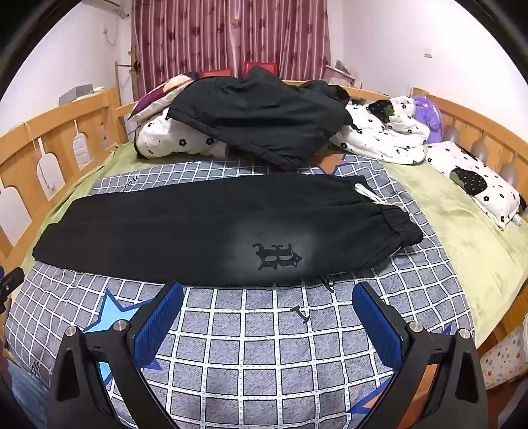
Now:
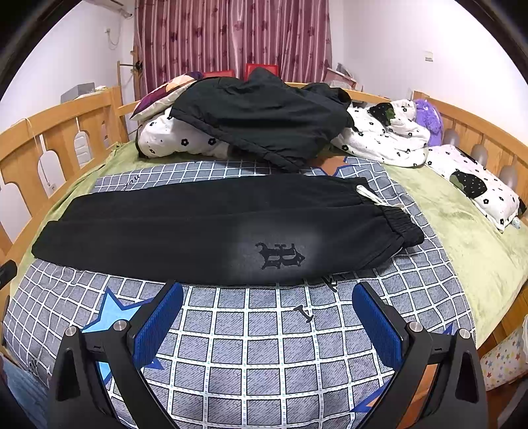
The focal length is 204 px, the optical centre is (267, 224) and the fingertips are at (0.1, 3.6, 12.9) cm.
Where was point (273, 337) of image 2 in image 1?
[269, 337]
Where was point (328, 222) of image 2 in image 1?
[326, 221]
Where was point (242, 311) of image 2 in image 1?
[239, 312]
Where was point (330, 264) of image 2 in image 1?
[327, 264]
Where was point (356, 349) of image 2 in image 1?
[353, 350]
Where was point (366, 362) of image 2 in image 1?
[363, 363]
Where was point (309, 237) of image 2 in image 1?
[306, 237]
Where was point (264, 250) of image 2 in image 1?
[261, 251]
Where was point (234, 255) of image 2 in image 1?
[231, 256]
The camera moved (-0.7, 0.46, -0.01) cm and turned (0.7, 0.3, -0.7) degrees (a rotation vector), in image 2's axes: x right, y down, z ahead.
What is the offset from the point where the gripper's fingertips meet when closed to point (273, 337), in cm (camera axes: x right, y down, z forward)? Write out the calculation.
Match in image 1: (269, 337)
Lens distortion: too large to triangulate
Depth ≈ 22.0 cm
Right of the camera ≈ 0.7 cm
Down from the camera ≈ 13.6 cm
Offset = (right, down, depth) − fingertips = (0.7, 13.6, 22.0) − (0.1, 3.6, 12.9) = (0.6, 10.0, 9.1) cm
Between the fingers? no
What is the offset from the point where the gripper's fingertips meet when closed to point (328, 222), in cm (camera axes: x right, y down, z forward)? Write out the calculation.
Match in image 1: (326, 221)
Lens distortion: small
Corrected for the turn = (326, 221) rotated by (-0.7, -0.3, 0.7) degrees = (325, 224)
Parallax in x = 325 − 328 = -3 px, too small to triangulate
Depth ≈ 35.5 cm
Right of the camera ≈ 10.9 cm
Down from the camera ≈ -0.5 cm
Offset = (right, down, depth) − fingertips = (10.9, -0.5, 35.5) − (0.1, 3.6, 12.9) = (10.8, -4.1, 22.6) cm
Between the fingers? no
